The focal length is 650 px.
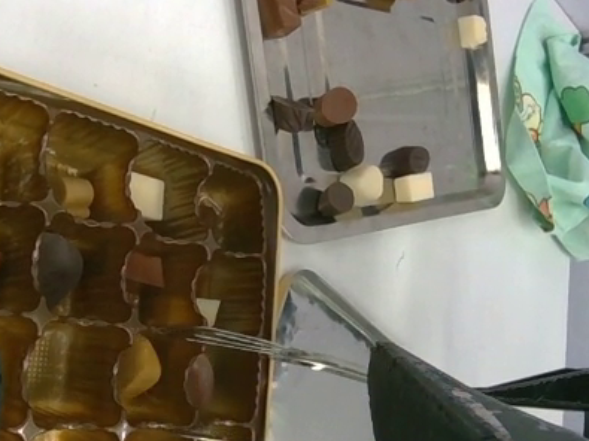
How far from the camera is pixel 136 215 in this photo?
27.4cm

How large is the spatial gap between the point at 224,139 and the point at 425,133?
0.781ft

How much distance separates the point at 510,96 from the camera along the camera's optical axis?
716 millimetres

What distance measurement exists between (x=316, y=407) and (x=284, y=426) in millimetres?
34

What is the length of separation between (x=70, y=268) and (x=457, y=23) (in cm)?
49.2

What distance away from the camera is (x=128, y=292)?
0.916 ft

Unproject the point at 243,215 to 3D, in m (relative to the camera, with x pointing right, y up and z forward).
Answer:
(-0.027, 0.003, 0.336)

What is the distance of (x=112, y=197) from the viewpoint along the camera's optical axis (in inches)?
10.94

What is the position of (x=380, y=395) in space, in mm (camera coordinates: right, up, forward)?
(18, -38, 140)

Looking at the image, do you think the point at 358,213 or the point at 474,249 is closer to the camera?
the point at 358,213

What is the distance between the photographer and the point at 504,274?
68.0 cm

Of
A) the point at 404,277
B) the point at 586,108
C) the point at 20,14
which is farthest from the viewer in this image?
the point at 586,108

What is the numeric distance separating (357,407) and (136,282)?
0.242m

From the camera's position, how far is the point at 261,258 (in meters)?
0.331

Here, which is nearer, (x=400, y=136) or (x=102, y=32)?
(x=102, y=32)

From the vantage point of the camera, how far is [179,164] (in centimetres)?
31.0

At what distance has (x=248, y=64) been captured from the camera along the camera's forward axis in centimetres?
41.7

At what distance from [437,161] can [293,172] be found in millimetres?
196

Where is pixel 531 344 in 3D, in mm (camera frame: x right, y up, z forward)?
(247, -133, 718)

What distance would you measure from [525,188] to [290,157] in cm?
34.3

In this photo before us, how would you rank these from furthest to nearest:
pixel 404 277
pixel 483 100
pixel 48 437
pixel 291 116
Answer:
pixel 483 100 → pixel 404 277 → pixel 291 116 → pixel 48 437

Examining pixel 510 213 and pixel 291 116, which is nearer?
pixel 291 116

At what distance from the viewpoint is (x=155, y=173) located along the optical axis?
311 millimetres
